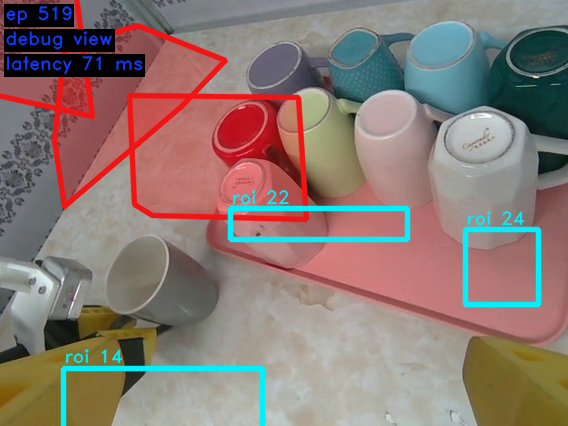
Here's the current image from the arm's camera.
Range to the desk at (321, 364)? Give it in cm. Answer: 36.4 centimetres
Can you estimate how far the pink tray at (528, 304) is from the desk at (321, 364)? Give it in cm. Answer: 18.4 centimetres
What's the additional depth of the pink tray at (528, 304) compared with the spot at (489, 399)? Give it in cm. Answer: 22.3 centimetres
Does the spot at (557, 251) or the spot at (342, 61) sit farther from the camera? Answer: the spot at (342, 61)
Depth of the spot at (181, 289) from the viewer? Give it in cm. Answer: 38.5 centimetres
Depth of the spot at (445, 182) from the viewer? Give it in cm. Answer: 28.4 centimetres
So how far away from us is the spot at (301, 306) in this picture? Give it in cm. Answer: 39.9 centimetres
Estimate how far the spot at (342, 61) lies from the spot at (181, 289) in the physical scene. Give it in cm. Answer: 27.4 centimetres
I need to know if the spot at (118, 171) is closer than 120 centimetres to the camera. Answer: yes
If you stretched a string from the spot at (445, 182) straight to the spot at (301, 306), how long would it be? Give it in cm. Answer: 19.4 centimetres
